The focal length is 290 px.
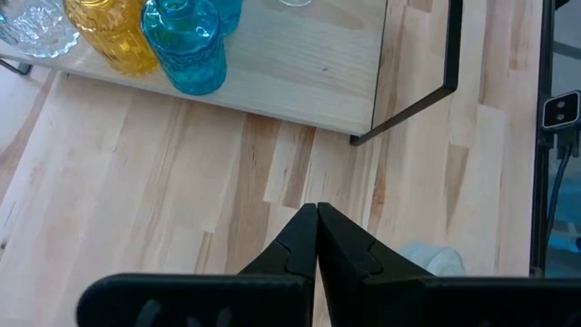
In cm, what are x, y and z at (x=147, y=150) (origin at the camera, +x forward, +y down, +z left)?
(33.8, -1.8, 16.7)

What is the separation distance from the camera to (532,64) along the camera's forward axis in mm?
441

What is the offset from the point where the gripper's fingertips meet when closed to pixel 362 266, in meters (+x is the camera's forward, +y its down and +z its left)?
(-0.048, 0.002, -0.005)

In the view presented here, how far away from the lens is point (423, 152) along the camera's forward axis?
15.35 inches

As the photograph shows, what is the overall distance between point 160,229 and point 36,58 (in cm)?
21.2

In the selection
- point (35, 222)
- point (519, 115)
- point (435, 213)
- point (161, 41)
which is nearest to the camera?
point (161, 41)

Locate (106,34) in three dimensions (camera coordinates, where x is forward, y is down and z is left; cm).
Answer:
(23.6, -10.7, 15.0)

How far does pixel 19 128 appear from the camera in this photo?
321 mm

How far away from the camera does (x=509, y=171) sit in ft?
1.326

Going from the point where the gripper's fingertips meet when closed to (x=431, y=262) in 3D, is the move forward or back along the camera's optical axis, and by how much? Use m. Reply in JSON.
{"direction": "forward", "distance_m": 0.185}

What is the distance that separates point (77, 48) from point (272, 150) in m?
0.230

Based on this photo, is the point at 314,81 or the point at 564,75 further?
the point at 564,75

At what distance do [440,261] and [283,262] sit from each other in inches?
11.34

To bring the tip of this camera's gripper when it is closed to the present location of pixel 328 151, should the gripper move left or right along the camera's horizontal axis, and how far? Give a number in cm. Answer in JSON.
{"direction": "right", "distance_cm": 3.5}

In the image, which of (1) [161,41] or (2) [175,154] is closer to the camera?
(1) [161,41]

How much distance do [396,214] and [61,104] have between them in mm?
418

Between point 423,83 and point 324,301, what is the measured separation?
31.6 centimetres

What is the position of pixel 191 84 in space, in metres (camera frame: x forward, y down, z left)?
(0.286, -0.079, 0.099)

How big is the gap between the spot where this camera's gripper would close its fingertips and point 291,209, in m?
0.245

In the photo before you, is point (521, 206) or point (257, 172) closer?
point (257, 172)

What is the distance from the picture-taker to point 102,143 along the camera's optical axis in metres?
0.331

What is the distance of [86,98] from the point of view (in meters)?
0.337

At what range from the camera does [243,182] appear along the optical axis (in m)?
0.349

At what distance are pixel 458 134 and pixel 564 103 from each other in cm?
14.2

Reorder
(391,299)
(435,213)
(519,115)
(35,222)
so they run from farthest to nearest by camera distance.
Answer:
(519,115), (435,213), (35,222), (391,299)

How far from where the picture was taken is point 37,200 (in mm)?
312

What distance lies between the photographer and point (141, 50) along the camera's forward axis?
0.888ft
